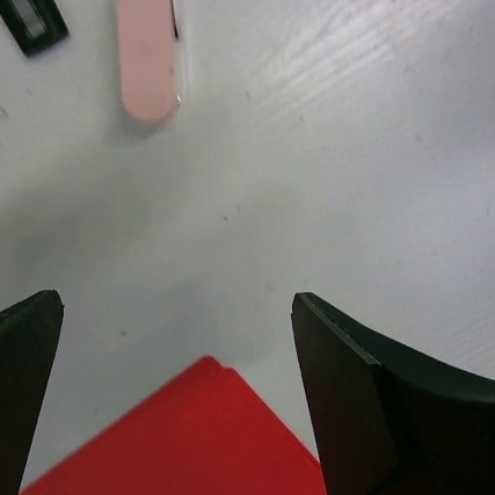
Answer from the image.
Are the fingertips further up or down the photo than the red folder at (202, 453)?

up

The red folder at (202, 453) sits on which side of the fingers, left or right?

right

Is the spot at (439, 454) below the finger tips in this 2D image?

yes

